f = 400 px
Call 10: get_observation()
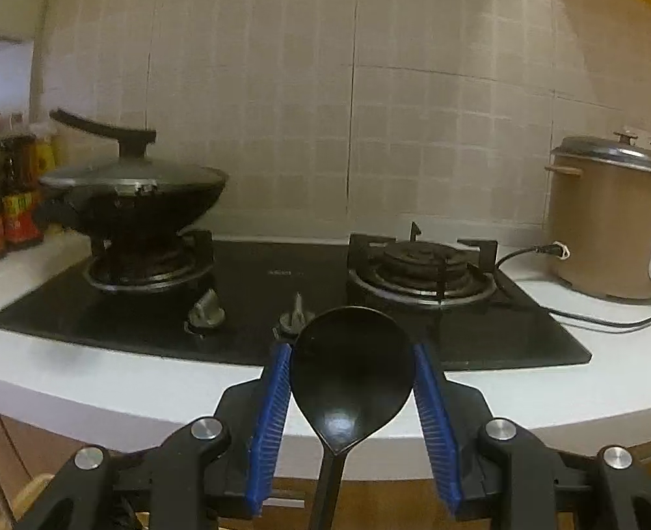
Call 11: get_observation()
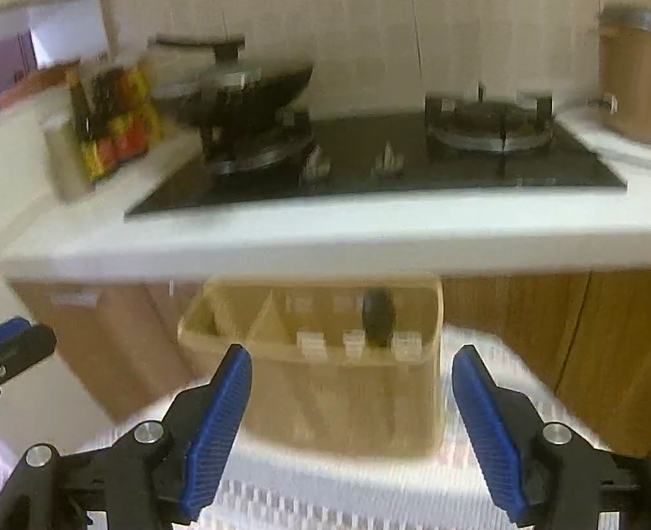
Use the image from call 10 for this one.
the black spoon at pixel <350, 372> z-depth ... 0.119 m
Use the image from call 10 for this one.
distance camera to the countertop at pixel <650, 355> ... 0.343 m
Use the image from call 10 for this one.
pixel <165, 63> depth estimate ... 0.737 m
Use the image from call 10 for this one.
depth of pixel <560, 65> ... 0.691 m
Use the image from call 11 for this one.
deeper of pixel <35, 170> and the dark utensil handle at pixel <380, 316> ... Pixel <35, 170>
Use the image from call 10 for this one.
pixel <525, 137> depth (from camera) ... 0.749 m
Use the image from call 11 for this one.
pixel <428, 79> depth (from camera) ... 0.817 m
